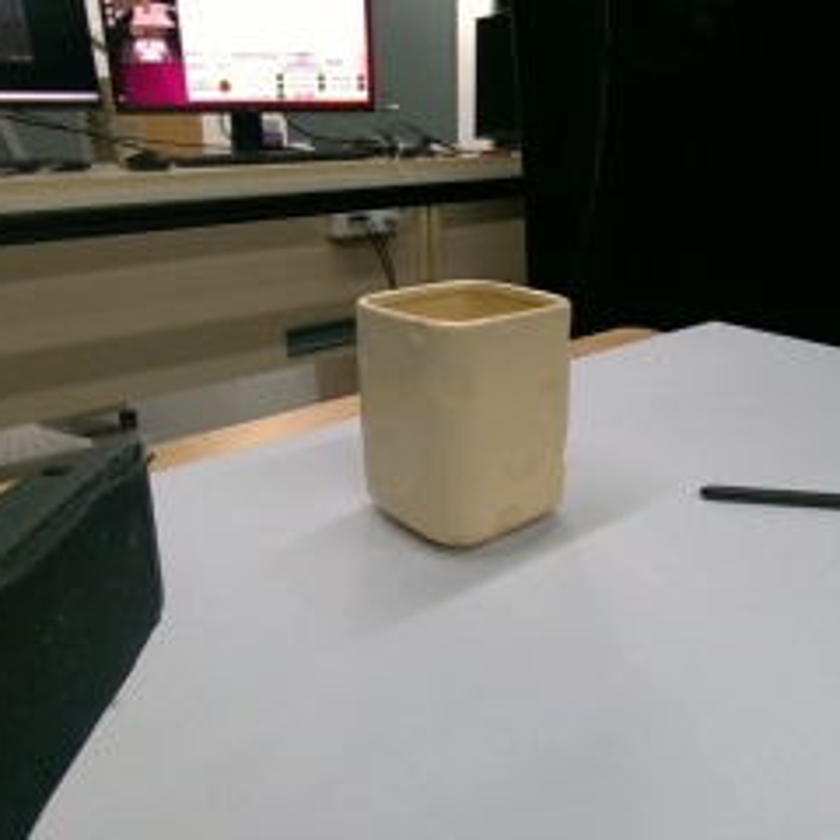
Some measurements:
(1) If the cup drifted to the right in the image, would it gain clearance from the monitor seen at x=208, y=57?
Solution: yes
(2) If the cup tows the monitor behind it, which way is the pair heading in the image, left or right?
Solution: right
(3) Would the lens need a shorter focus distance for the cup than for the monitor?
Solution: yes
